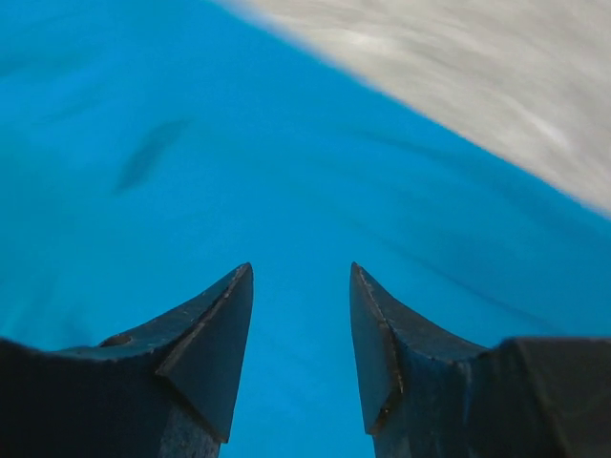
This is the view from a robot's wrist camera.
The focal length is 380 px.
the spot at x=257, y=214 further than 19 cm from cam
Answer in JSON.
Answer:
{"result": true}
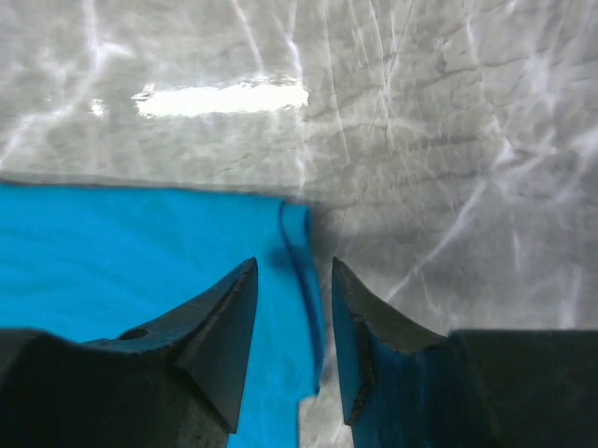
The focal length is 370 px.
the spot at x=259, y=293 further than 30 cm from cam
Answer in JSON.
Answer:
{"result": false}
